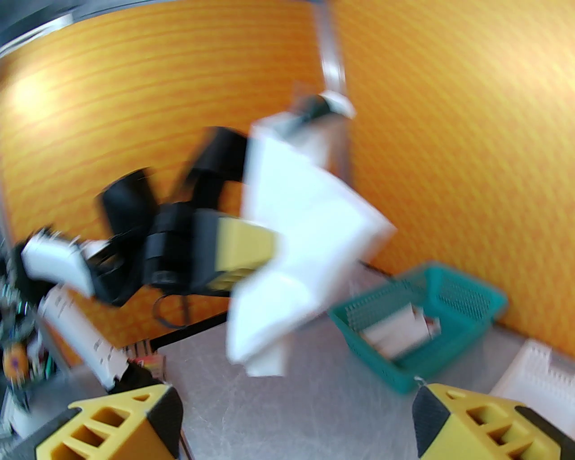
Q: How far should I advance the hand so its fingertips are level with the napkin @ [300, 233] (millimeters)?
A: 101 millimeters from the fingertips.
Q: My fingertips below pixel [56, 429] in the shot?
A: No.
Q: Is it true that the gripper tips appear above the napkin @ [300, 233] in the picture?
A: No.
